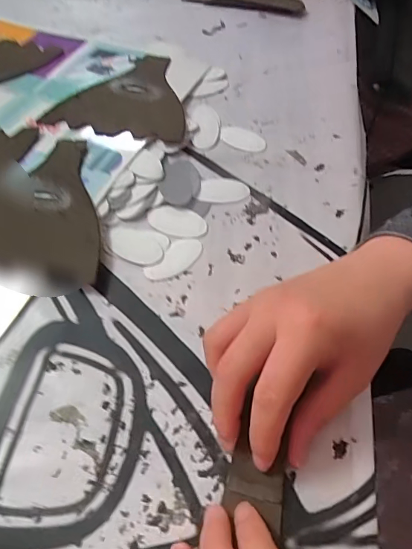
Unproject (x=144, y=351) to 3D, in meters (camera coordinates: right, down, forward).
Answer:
(-0.041, 0.051, 0.278)

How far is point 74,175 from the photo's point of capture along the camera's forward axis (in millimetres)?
362

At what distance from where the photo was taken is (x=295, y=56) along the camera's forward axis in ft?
1.537

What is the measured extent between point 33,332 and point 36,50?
1.249ft

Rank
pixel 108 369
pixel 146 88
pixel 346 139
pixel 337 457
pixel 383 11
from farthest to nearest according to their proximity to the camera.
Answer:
pixel 383 11
pixel 146 88
pixel 346 139
pixel 108 369
pixel 337 457

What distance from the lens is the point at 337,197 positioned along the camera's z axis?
13.93 inches

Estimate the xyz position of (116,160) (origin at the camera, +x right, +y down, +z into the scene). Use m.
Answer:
(-0.079, -0.101, 0.370)

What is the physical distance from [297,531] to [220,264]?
17.7cm

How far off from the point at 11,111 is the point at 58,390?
1.008ft

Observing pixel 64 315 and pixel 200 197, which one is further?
pixel 200 197

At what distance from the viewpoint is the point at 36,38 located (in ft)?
1.662

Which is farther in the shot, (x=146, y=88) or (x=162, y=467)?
(x=146, y=88)

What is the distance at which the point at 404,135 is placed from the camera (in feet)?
2.761

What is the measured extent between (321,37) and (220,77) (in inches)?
5.46

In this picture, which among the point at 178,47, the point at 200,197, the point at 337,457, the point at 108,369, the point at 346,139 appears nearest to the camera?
the point at 337,457

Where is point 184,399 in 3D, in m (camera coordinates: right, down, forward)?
(-0.013, 0.077, 0.259)

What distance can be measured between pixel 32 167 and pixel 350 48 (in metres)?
0.378

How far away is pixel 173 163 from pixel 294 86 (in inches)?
6.63

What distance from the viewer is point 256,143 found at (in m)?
0.395

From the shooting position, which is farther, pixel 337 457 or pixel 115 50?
pixel 115 50

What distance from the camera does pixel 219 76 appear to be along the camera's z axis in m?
0.457

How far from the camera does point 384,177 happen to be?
0.885 m

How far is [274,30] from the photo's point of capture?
51.6 cm
